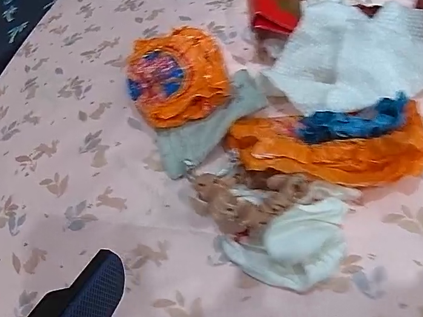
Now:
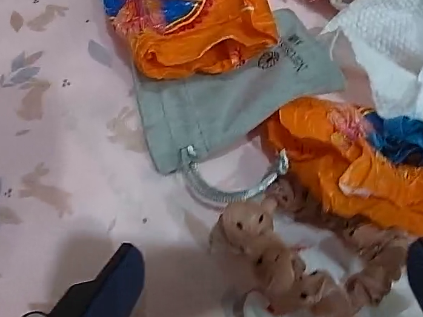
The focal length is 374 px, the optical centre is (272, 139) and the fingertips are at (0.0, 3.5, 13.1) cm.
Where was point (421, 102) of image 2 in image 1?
[331, 100]
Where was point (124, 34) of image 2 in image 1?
[143, 108]
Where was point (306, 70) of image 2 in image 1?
[243, 102]
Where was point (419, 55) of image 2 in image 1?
[333, 70]
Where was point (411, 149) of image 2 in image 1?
[324, 130]
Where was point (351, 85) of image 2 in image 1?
[278, 104]
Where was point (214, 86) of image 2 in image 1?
[200, 126]
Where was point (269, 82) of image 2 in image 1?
[225, 115]
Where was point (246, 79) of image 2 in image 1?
[216, 117]
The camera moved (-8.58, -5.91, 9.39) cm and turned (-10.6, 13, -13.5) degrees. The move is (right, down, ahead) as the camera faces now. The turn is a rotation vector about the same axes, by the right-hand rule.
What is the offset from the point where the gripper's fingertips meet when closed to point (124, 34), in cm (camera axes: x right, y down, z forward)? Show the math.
Match in image 1: (143, 108)
Lens distortion: large, but it has little effect on this depth
Without the rotation = (143, 108) rotated by (10.6, -13, 13.5) degrees = (52, -17)
Shift in x = 52 − 124 = -72 px
Pixels from centre = 52 − 272 = -220 px
Depth = (focal length × move right − pixels from centre × move ahead) / shift = (374 × (-8.58) − (-220) × 9.39) / (-72) = (-3208.92 − (-2065.8)) / (-72) = -1143.12 / (-72) = 15.9 cm
Right of the camera ≈ -6.8 cm
Down from the camera ≈ -4.9 cm
Offset = (right, down, depth) − fingertips = (-6.8, -4.9, 15.9) − (0.0, 3.5, 13.1) = (-6.8, -8.4, 2.8) cm
Between the fingers? no
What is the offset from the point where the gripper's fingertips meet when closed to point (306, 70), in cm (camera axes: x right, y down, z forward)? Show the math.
Match in image 1: (243, 102)
Lens distortion: small
Without the rotation = (243, 102) rotated by (10.6, -13, 13.5) degrees = (171, 10)
Shift in x = 171 − 306 = -135 px
Pixels from centre = 171 − 272 = -101 px
Depth = (focal length × move right − pixels from centre × move ahead) / shift = (374 × (-8.58) − (-101) × 9.39) / (-135) = (-3208.92 − (-948.39)) / (-135) = -2260.53 / (-135) = 16.7 cm
Right of the camera = (x − centre x) × depth / focal length = (306 − 272) × 16.7 / 374 = 1.5 cm
Down from the camera = (y − centre y) × depth / focal length = (70 − 139) × 16.7 / 374 = -3.1 cm
Offset = (right, down, depth) − fingertips = (1.5, -3.1, 16.7) − (0.0, 3.5, 13.1) = (1.5, -6.6, 3.6) cm
Between the fingers? no
